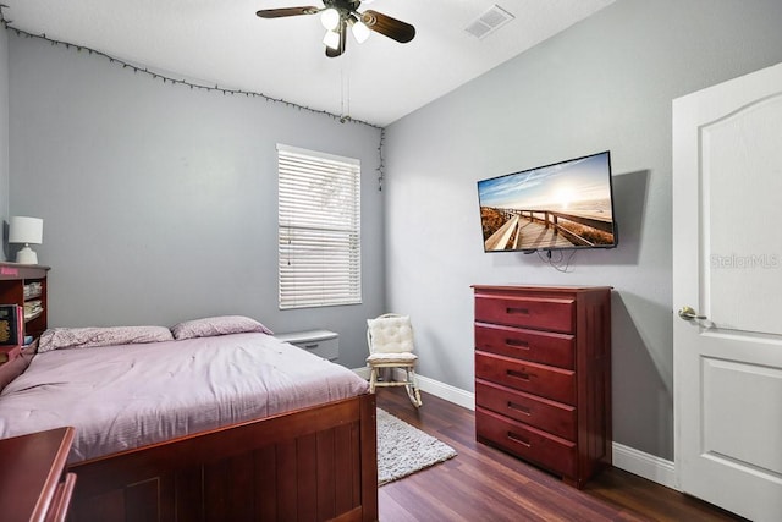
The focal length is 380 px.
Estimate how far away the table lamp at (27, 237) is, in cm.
243.9
